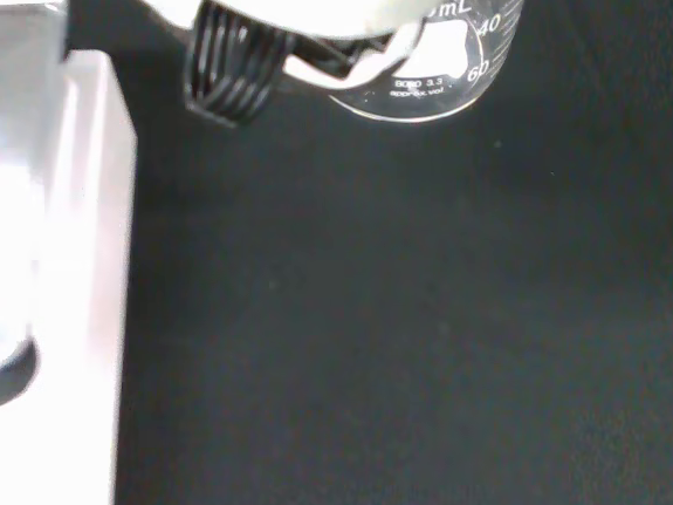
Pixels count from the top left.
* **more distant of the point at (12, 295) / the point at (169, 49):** point at (169, 49)
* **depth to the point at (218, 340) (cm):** 27.6
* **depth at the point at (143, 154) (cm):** 32.2
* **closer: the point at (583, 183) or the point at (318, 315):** point at (318, 315)
